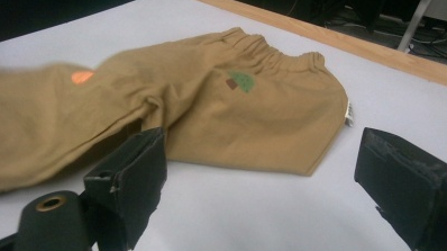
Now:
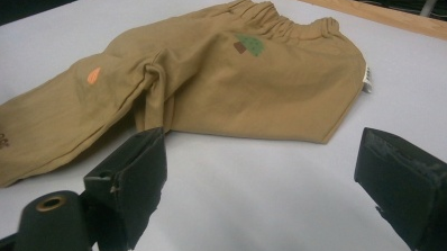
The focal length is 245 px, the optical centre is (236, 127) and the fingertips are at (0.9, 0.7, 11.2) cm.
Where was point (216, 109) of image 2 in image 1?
[208, 140]
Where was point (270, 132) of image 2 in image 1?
[258, 163]
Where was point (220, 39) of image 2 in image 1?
[213, 76]
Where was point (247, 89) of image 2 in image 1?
[238, 122]
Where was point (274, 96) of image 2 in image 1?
[263, 129]
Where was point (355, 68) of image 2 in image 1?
[338, 104]
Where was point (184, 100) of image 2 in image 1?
[178, 131]
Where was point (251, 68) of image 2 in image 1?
[241, 103]
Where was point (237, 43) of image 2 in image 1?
[229, 80]
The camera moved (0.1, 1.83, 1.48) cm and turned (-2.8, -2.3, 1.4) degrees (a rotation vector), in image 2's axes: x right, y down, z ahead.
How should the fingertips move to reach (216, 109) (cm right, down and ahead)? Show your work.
Match in image 1: (208, 140)
Lens distortion: small
Without the rotation = (208, 140) rotated by (2.8, 2.3, -1.4) degrees = (218, 129)
Disparity in y = 129 - 109 = 20 px
Pixels from centre = 129 - 127 = 2 px
Depth = (focal length × move down - pixels from centre × move ahead) / disparity = (245 × 1.83 - 2 × 1.48) / 20 = (448.35 - 2.96) / 20 = 445.39 / 20 = 22.3 cm
Right of the camera = (x - centre x) × depth / focal length = (216 - 236) × 22.3 / 245 = -1.8 cm
Down from the camera = (y - centre y) × depth / focal length = (109 - 127) × 22.3 / 245 = -1.6 cm
Offset = (right, down, depth) - fingertips = (-1.8, -1.6, 22.3) - (0.9, 0.7, 11.2) = (-2.7, -2.3, 11.1) cm
Would the fingertips close on that exact spot? no
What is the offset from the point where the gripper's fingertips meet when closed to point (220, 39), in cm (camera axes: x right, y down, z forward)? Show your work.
Match in image 1: (213, 76)
Lens distortion: small
Without the rotation = (213, 76) rotated by (2.8, 2.3, -1.4) degrees = (221, 64)
Disparity in y = 64 - 39 = 25 px
Pixels from centre = 64 - 127 = -63 px
Depth = (focal length × move down - pixels from centre × move ahead) / disparity = (245 × 1.83 - (-63) × 1.48) / 25 = (448.35 - (-93.24)) / 25 = 541.59 / 25 = 21.7 cm
Right of the camera = (x - centre x) × depth / focal length = (220 - 236) × 21.7 / 245 = -1.4 cm
Down from the camera = (y - centre y) × depth / focal length = (39 - 127) × 21.7 / 245 = -7.8 cm
Offset = (right, down, depth) - fingertips = (-1.4, -7.8, 21.7) - (0.9, 0.7, 11.2) = (-2.3, -8.5, 10.5) cm
Would the fingertips close on that exact spot? no
